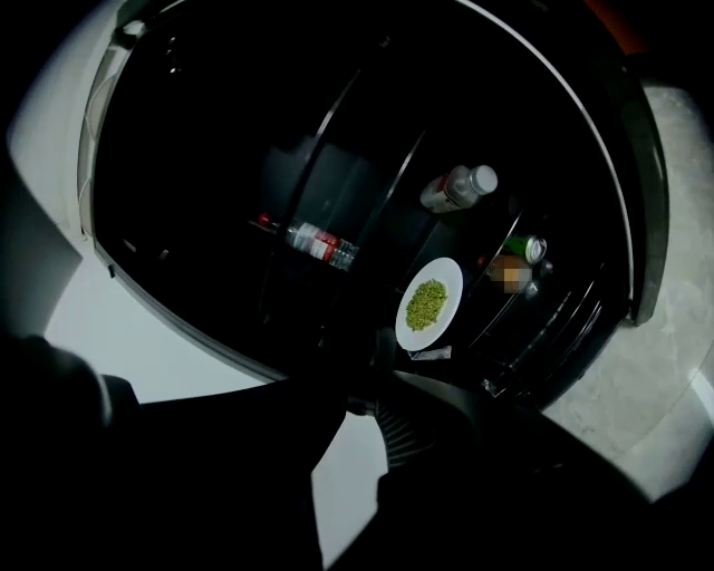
How far back from the lens is the spot at column 317, row 197 in inches? A rough figure will do. Number only.
=> 14
For this image, determine the depth of the capped bottle located at column 457, row 186. I need it in inches. A rough figure will do. Number only.
=> 8
Checking: how far is the spot at column 235, row 364 from my camera right now in inches? A rough figure will do. Number only.
=> 6
Point to a small bottle, then give the depth in inches.
=> column 322, row 243, 13 in
